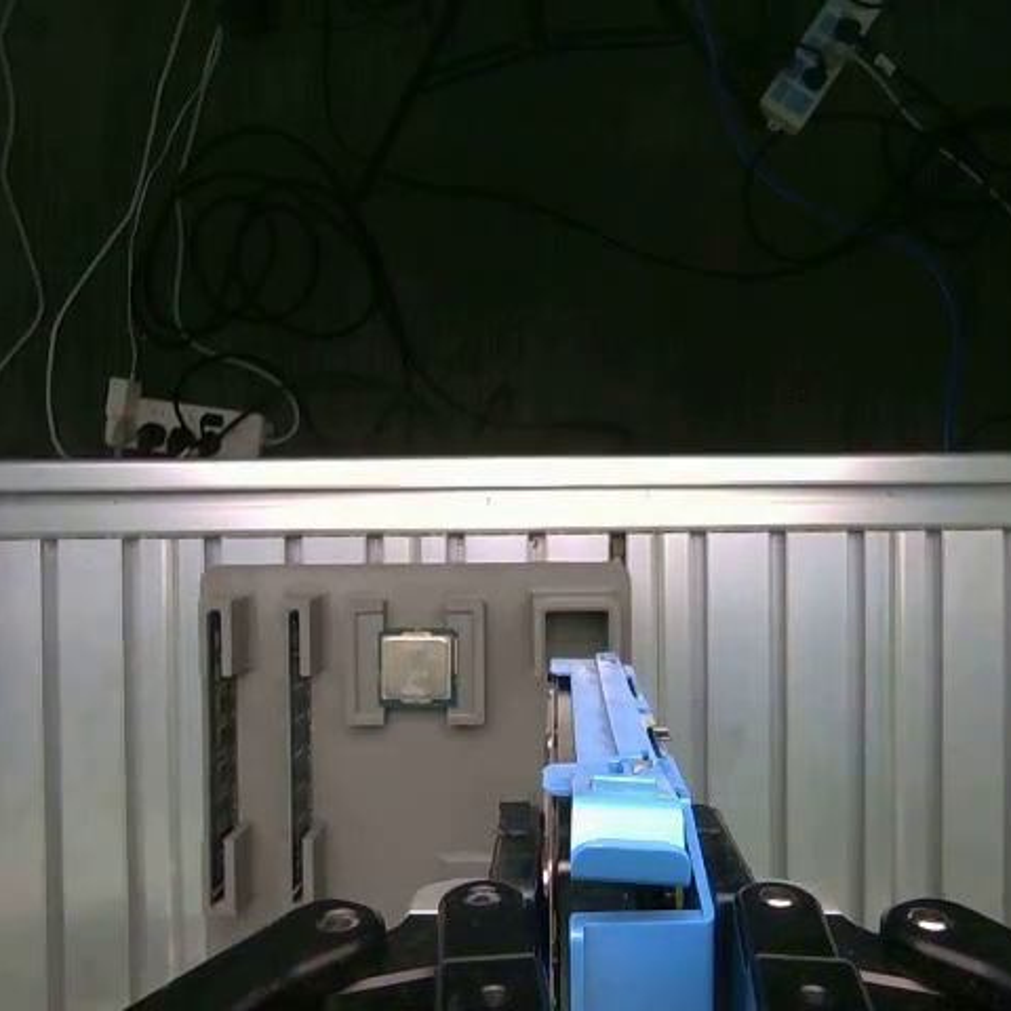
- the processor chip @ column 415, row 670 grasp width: 3.4 centimetres.
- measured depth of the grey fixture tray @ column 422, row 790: 39.7 centimetres.
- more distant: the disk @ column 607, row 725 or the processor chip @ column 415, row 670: The processor chip.
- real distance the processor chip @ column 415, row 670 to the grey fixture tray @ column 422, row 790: 6.1 centimetres.
